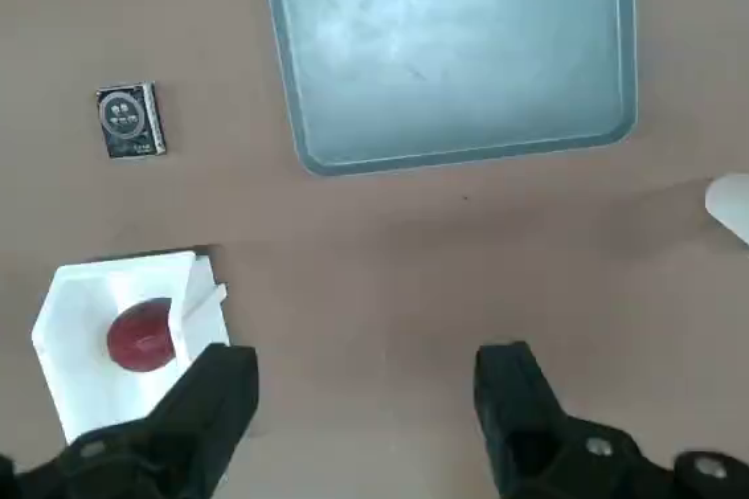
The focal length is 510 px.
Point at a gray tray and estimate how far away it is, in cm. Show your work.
Position in the image: (458, 28)
Endpoints: (280, 56), (632, 5)
Size in the image = sqrt((632 - 280)^2 + (56 - 5)^2) = 356 px
Actual size: about 35.4 cm
Distance = focal length * actual size / size in the image = 510 * 35.4 / 356 = 50.7 cm
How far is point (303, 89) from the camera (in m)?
0.534
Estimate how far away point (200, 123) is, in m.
0.550
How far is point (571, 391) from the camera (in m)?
0.599
